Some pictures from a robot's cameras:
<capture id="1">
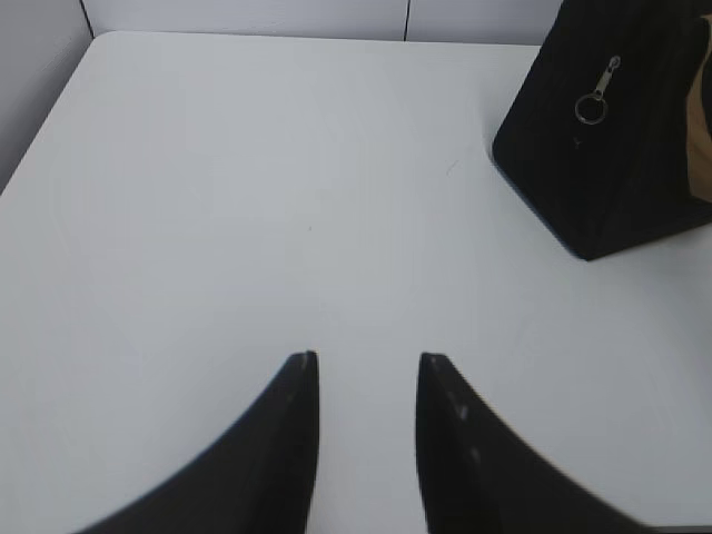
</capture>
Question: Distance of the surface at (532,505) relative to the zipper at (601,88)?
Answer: around 418mm

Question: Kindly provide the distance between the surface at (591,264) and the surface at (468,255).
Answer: around 99mm

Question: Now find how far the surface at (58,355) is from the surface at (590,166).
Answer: around 419mm

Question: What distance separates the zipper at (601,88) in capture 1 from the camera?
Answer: around 420mm

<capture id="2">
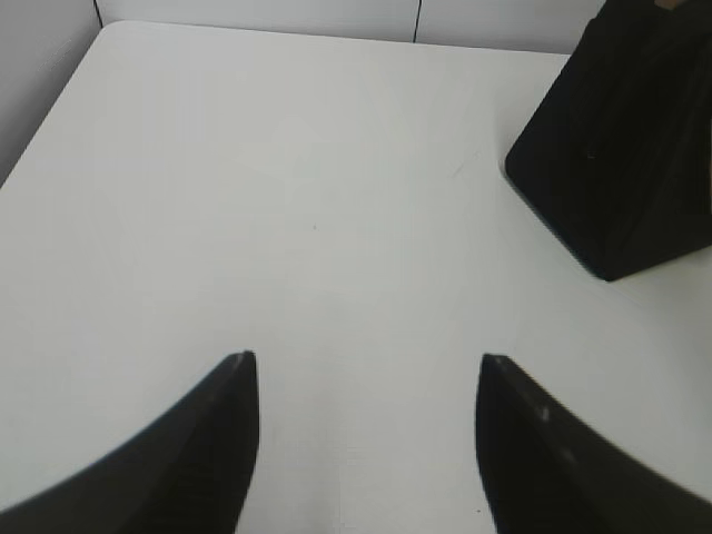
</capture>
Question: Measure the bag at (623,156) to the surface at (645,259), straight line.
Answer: around 94mm

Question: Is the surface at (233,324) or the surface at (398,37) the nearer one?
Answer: the surface at (233,324)

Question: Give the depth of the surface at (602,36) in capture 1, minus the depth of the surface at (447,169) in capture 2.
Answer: -124mm

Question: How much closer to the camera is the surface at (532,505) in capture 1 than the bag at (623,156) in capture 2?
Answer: 347mm

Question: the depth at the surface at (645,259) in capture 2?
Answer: around 451mm

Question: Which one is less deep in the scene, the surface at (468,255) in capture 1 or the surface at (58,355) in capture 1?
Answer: the surface at (58,355) in capture 1

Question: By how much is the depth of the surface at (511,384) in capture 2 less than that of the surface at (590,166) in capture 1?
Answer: 335mm

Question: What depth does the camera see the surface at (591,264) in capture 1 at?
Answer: around 452mm

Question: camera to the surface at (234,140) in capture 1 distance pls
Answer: around 549mm

